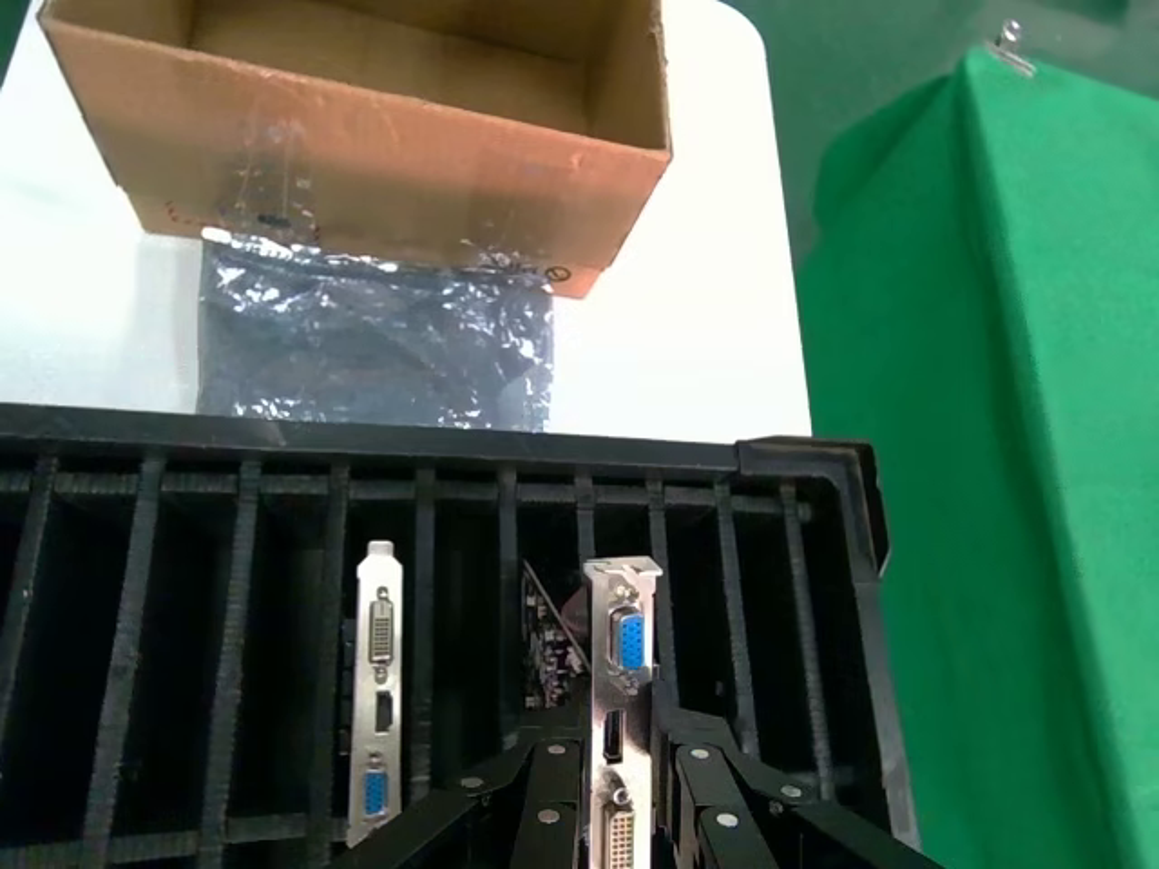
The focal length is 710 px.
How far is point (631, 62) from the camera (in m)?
0.483
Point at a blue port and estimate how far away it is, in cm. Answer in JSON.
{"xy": [375, 779], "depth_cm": 26.0}
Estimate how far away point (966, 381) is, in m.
0.764
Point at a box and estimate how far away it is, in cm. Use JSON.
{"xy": [431, 131], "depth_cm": 37.4}
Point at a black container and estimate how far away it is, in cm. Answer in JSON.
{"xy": [183, 551], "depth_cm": 33.0}
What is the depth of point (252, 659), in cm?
31.0
